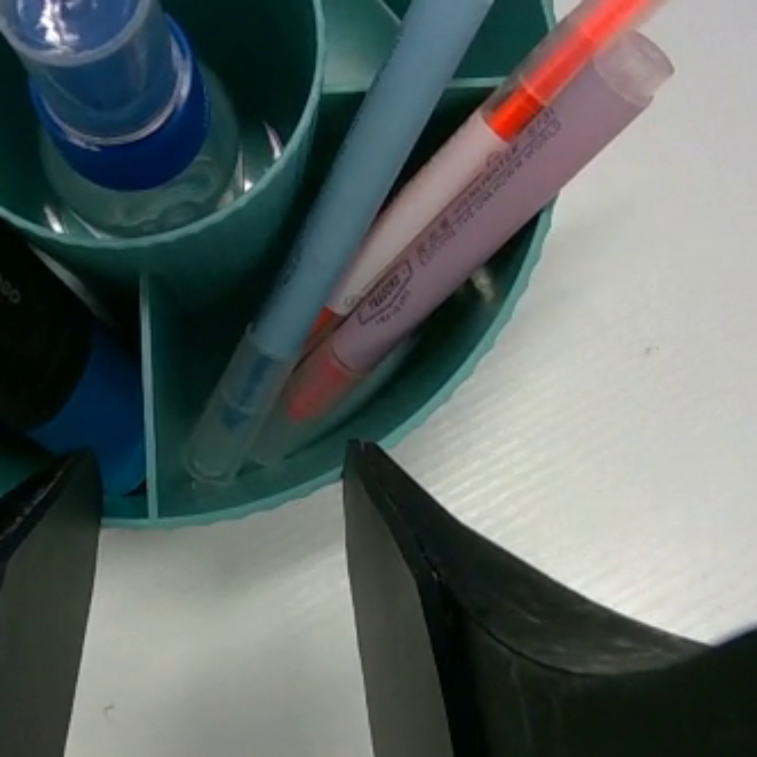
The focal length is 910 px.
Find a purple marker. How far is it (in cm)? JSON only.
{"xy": [609, 92], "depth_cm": 13.5}
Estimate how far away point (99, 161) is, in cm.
12.1
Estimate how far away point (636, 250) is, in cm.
24.8
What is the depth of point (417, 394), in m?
0.168
